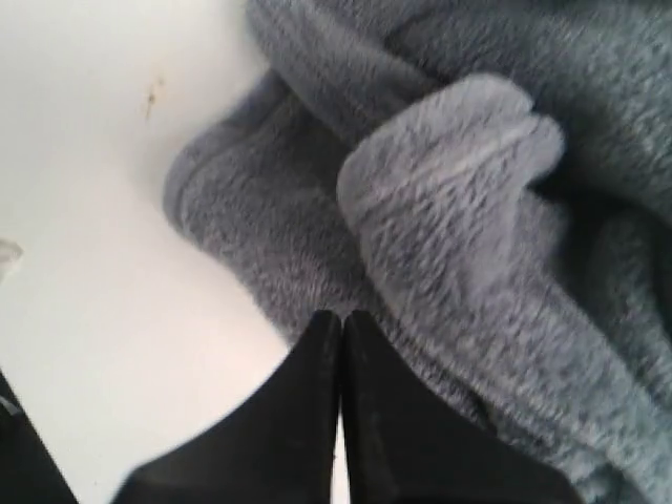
(1) Camera-to-spot at (160, 183) range?
Solution: 24.4 cm
(2) Give the 3D distance separating the towel @ (473, 210) and the spot at (392, 198). Answer 'NOT_FOUND' if you can't see it.
Solution: 2.0 cm
(3) Find the distance between the spot at (249, 259) and the camera.
Solution: 18.0 cm
